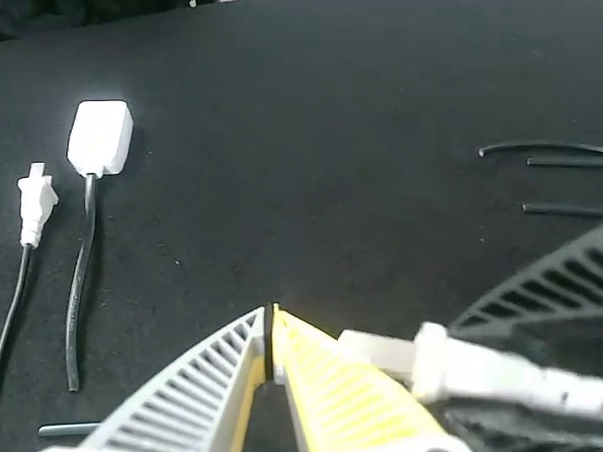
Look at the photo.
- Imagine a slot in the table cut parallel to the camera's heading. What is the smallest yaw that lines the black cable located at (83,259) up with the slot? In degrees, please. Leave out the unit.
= 13
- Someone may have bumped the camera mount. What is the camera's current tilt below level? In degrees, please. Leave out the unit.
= 54
